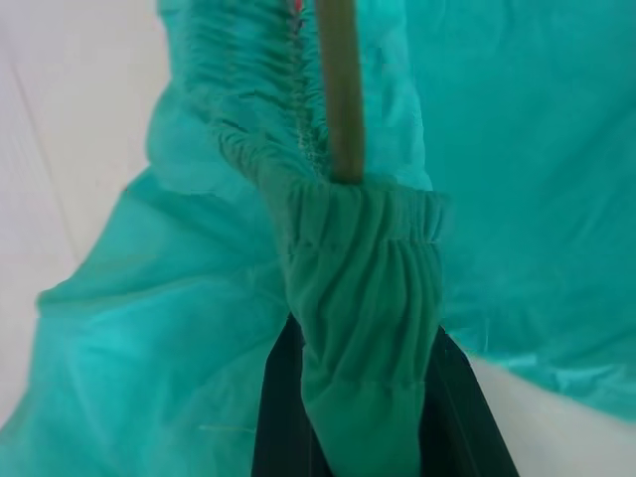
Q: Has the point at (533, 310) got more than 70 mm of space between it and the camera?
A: yep
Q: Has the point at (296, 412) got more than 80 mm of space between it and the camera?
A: nope
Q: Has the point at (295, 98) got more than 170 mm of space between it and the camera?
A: nope
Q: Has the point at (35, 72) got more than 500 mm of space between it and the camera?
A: nope
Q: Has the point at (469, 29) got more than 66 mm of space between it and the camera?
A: yep
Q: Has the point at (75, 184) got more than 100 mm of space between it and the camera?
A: yep
